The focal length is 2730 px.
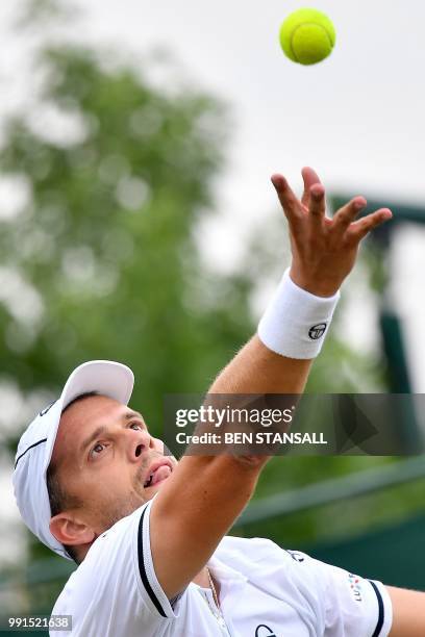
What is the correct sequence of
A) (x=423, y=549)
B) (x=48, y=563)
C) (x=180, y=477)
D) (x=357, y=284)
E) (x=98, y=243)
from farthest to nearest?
1. (x=98, y=243)
2. (x=357, y=284)
3. (x=48, y=563)
4. (x=423, y=549)
5. (x=180, y=477)

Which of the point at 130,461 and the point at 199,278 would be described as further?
the point at 199,278

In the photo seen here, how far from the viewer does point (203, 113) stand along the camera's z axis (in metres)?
37.9

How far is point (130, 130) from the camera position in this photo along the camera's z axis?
38.0 meters

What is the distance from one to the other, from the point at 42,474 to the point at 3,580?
32.3ft

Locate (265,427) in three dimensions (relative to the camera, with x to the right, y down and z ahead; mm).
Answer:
(126, 261, 6535)

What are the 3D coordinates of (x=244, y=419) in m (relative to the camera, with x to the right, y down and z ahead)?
(0.08, 0.24, 6.49)

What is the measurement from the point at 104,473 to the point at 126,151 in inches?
1183

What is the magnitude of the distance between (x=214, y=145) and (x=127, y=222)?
5.50 metres

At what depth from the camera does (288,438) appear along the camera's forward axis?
25.1 feet

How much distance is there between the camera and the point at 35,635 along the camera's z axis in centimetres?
1575

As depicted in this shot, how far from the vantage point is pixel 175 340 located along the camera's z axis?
30.5 meters

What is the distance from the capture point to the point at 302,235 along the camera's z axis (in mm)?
6152

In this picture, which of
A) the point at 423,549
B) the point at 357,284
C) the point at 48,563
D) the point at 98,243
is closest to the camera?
the point at 423,549

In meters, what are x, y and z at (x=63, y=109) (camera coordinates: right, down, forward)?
(-2.08, -2.90, 37.91)

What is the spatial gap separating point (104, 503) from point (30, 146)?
29.9 m

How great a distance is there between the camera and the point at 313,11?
8508mm

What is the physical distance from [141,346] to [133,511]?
2244cm

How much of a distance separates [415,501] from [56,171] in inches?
716

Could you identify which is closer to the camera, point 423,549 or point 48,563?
point 423,549

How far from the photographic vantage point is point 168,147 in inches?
1491

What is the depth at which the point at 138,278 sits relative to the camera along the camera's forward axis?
31.0 metres

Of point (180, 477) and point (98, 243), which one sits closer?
point (180, 477)
